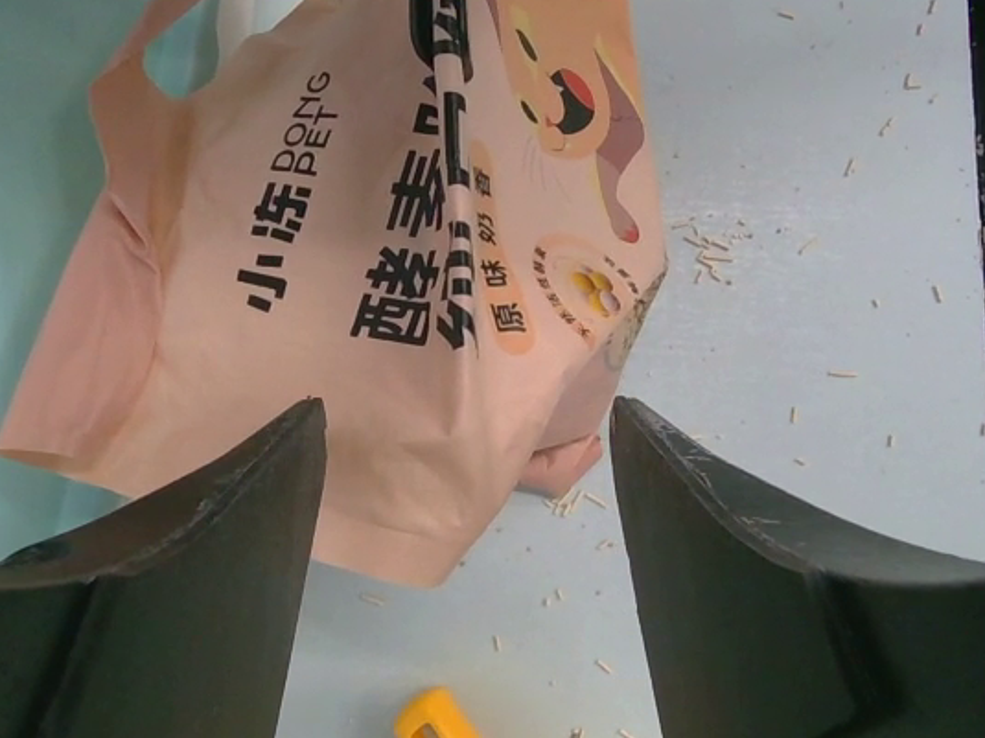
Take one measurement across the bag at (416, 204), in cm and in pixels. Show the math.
Real size ≈ 16.7 cm
Edges: (94, 120), (664, 270)
Apparent size = √((664 − 94)² + (270 − 120)²) = 589 px
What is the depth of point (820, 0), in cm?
33.0
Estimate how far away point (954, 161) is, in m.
0.313
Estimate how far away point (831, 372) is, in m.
0.302
